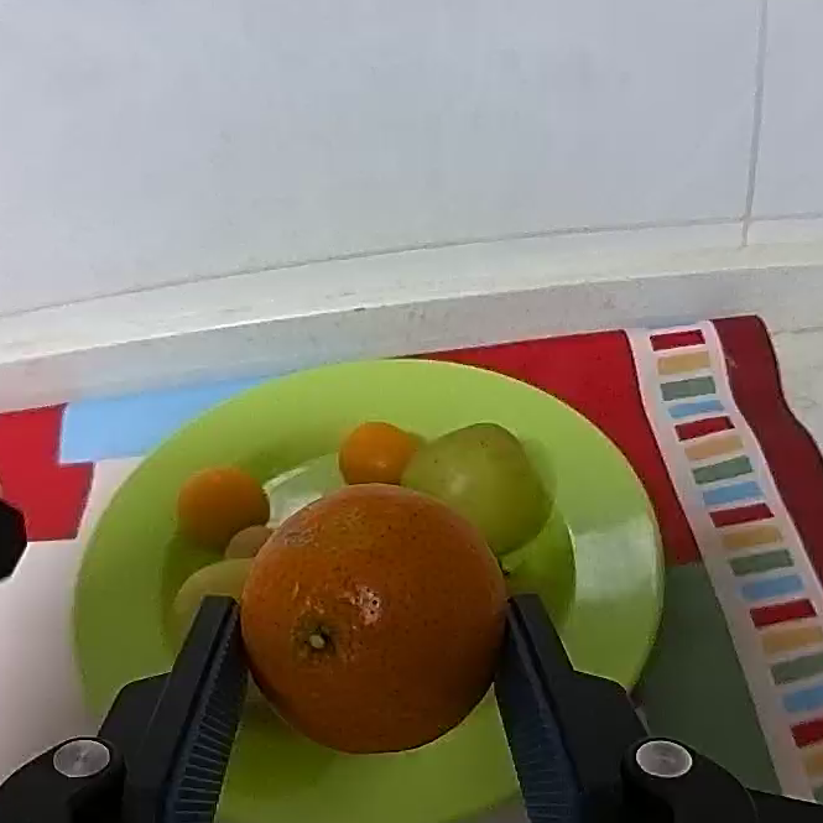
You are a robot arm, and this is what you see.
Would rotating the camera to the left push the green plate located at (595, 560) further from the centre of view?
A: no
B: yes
B
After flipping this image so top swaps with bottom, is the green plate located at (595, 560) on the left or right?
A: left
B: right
B
